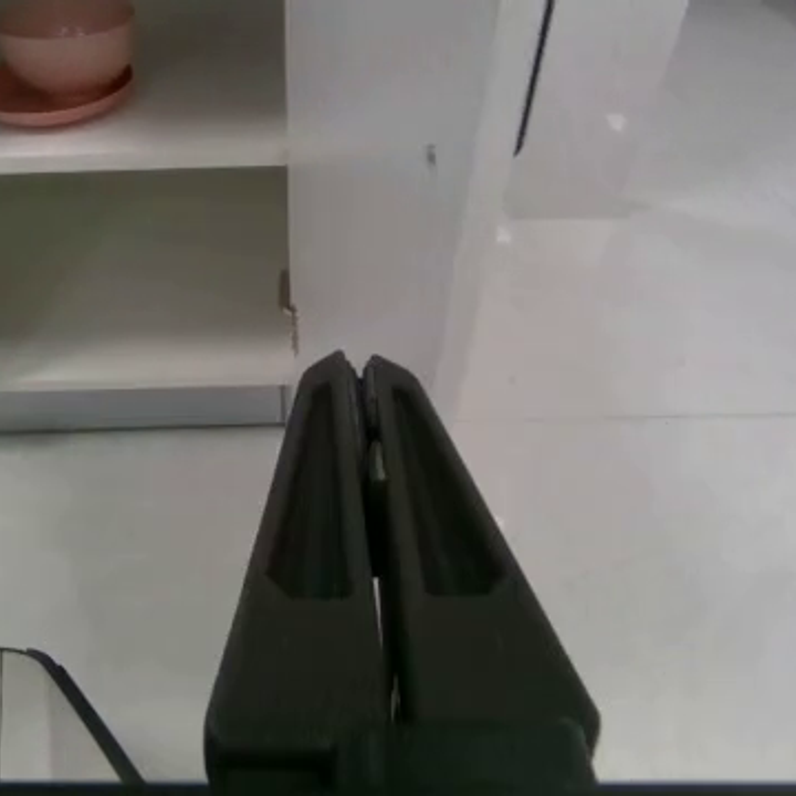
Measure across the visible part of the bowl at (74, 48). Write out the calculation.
Real span ≈ 12.5 cm
Endpoints: (1, 48), (131, 48)
Span in pixels = 131 - 1 = 130 px
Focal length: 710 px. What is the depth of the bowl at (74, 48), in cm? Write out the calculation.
Distance from the camera = focal length × real span / span in pixels = 710 × 12.5 / 130 = 68.3 cm
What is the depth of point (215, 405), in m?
0.958
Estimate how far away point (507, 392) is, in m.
1.030
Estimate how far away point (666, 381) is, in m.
1.045
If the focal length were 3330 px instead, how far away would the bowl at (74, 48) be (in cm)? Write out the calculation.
Distance from the camera = focal length × real span / span in pixels = 3330 × 12.5 / 130 = 320.2 cm
